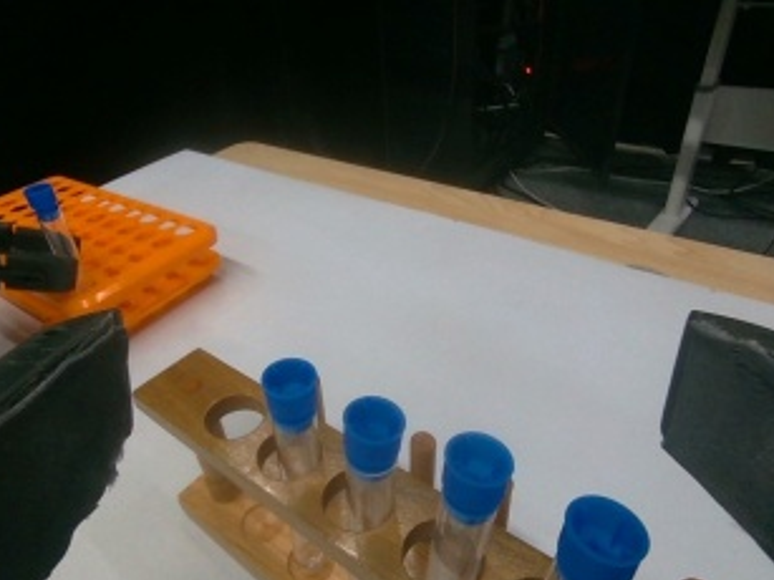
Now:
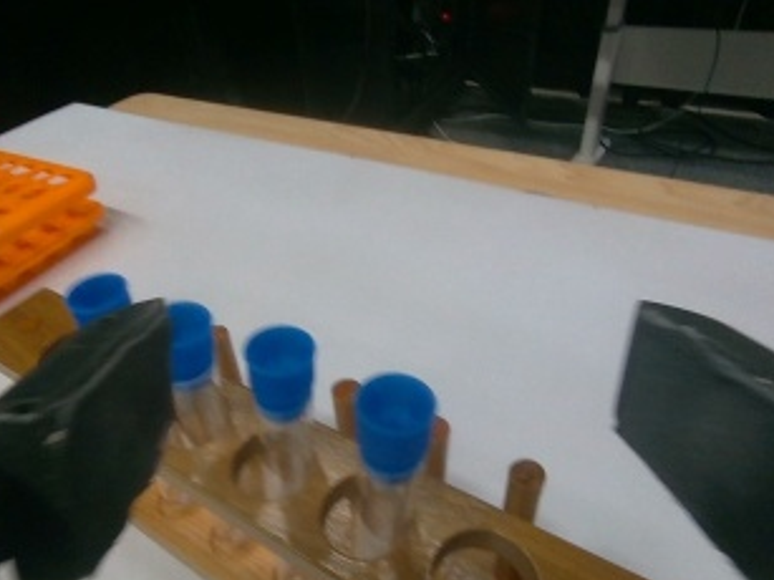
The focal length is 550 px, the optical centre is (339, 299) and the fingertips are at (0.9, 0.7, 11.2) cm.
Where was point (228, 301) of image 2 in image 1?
[334, 357]
